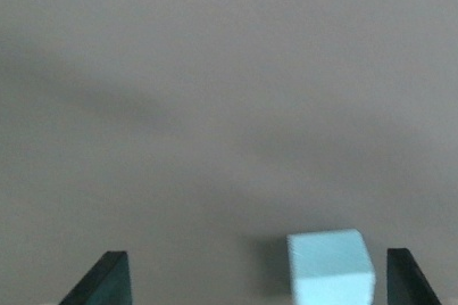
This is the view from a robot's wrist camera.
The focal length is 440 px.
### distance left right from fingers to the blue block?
Right by 4.2 centimeters.

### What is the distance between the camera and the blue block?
32.5 centimeters.

